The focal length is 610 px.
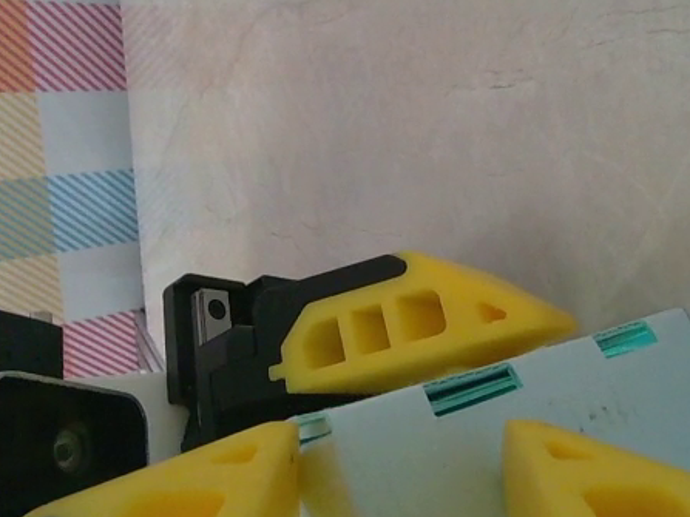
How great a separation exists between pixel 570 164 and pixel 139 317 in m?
0.676

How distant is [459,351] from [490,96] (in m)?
0.092

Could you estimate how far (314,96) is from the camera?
28.1cm

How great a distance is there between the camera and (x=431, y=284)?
0.134 metres

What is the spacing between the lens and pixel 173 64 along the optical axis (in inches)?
18.05

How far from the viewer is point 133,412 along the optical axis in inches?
5.26

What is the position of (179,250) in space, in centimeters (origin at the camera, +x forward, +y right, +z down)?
(53.1, -14.0, -0.7)

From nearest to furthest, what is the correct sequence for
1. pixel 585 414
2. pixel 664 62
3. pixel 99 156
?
pixel 585 414
pixel 664 62
pixel 99 156

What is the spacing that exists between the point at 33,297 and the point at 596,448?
28.37 inches

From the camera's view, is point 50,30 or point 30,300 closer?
point 50,30

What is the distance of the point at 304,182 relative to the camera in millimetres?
304

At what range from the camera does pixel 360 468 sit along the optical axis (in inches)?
3.53

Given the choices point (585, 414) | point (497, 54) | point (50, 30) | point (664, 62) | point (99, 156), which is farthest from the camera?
point (99, 156)

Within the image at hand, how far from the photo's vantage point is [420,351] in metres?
0.131

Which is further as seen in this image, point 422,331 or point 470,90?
point 470,90

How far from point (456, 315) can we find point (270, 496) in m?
0.065

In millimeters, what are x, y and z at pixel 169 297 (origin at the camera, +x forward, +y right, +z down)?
(176, -49, 11)

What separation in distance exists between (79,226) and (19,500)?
0.640m

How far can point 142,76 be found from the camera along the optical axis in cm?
54.6

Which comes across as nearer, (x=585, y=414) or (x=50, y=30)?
(x=585, y=414)

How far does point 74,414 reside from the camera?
0.118 metres

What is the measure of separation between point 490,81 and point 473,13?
22 mm

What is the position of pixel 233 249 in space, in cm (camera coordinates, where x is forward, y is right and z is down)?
(40.9, -7.3, -0.7)
